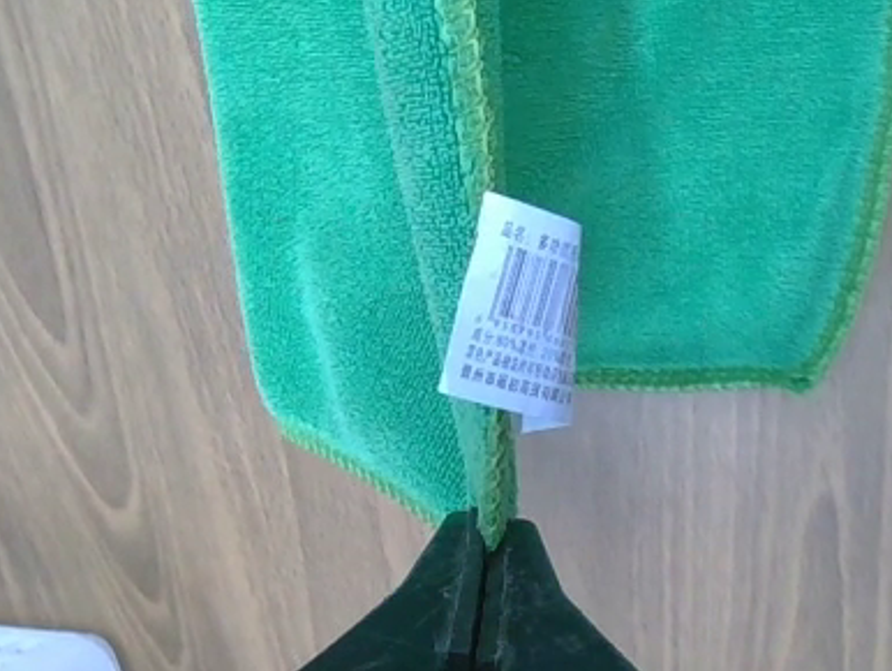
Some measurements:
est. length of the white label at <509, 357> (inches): 1.2
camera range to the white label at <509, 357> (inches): 5.3
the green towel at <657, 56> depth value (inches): 7.0
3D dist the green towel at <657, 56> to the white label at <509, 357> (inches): 3.2
